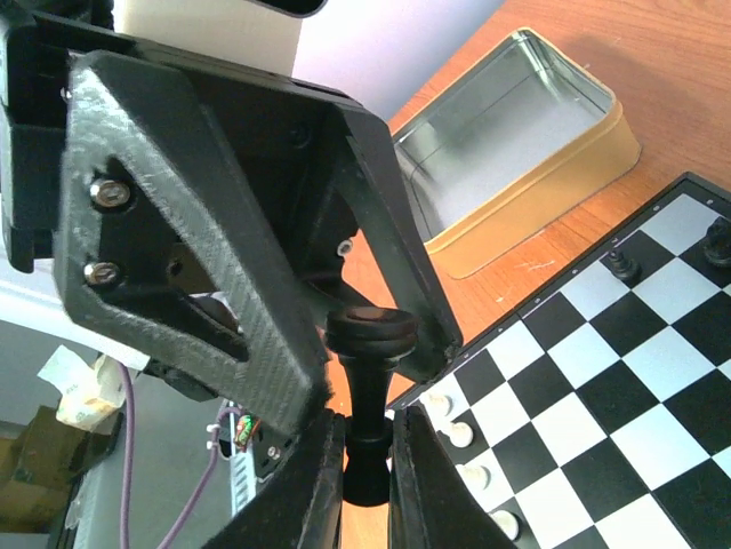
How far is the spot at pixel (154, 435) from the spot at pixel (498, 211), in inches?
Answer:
Straight-line distance, the spot at pixel (154, 435) to the spot at pixel (498, 211): 23.4 inches.
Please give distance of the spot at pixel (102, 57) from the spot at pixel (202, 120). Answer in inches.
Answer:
distance from the spot at pixel (102, 57) to the spot at pixel (202, 120) is roughly 0.8 inches
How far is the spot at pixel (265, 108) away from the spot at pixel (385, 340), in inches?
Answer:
The 3D distance between the spot at pixel (265, 108) and the spot at pixel (385, 340) comes to 2.7 inches.
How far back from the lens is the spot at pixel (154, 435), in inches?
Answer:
The distance from the camera to the spot at pixel (154, 435) is 25.9 inches.
